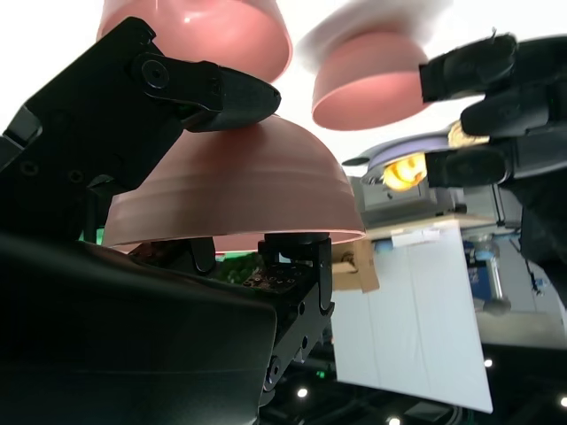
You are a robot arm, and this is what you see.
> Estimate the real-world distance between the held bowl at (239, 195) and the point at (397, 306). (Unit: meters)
about 2.098 meters
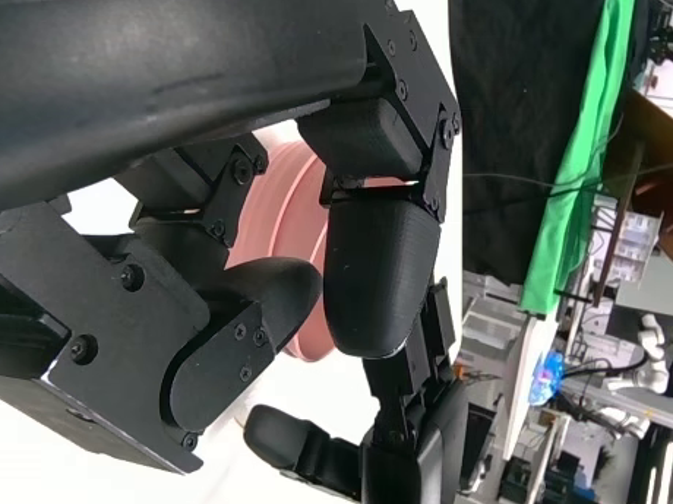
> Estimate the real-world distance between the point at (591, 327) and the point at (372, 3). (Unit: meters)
about 3.424 meters
